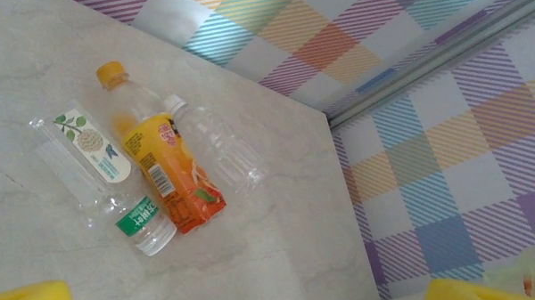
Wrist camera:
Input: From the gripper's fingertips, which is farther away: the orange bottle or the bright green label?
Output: The orange bottle
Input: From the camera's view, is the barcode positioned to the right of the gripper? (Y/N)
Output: N
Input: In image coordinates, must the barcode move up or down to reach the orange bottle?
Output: Up
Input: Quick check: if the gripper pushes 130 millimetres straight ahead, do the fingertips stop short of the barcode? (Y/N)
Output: Y
